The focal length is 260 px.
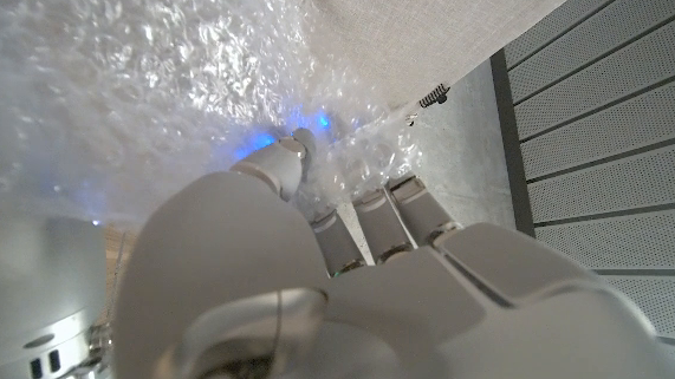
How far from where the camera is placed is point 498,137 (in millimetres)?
1432

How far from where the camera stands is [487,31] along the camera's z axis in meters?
0.695

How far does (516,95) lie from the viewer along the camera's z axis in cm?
140.3

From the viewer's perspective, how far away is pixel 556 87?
49.50 inches

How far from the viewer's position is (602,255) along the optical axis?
1.078m

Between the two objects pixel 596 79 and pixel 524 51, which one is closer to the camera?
pixel 596 79

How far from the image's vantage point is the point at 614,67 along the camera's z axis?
3.614 feet

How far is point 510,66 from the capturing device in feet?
4.707

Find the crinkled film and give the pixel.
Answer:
(132,91)

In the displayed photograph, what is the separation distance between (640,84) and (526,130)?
14.80 inches

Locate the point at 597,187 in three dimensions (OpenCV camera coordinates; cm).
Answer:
(104.9, -0.5, 110.7)

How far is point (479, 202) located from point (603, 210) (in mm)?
430

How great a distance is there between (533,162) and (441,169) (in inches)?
19.48

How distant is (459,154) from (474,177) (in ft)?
0.433

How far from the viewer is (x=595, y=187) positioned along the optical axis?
111.3 cm

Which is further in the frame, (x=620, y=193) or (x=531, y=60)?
(x=531, y=60)

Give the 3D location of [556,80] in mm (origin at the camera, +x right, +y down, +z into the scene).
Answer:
(989, -450, 1260)
